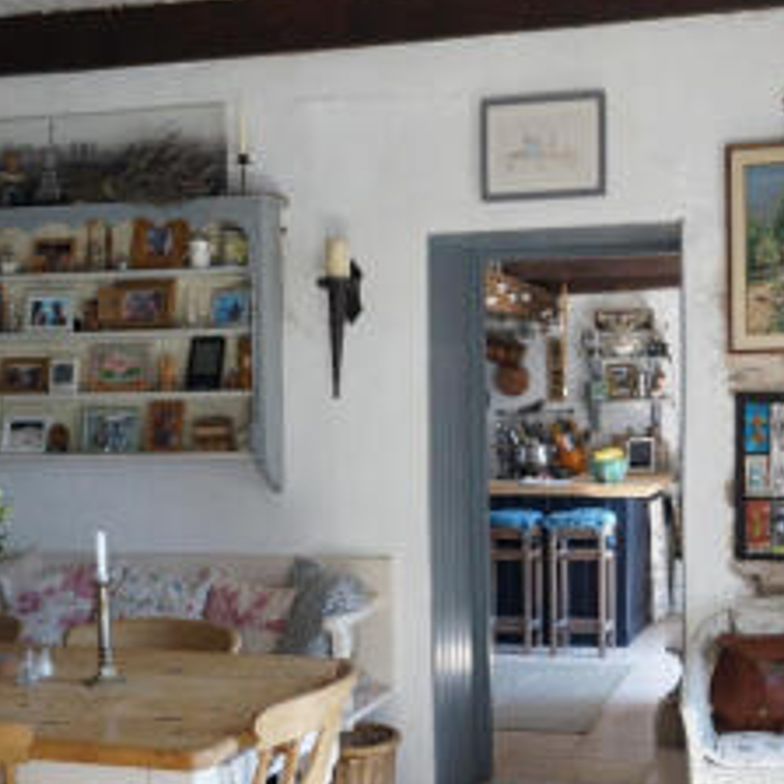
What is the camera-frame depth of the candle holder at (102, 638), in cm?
299.0
